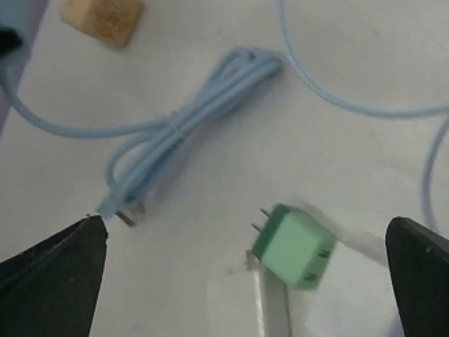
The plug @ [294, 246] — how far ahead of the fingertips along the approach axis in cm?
approximately 9 centimetres
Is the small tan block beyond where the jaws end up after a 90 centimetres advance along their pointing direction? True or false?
false
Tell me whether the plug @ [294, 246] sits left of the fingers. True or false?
false
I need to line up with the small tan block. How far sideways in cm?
left by 15 centimetres
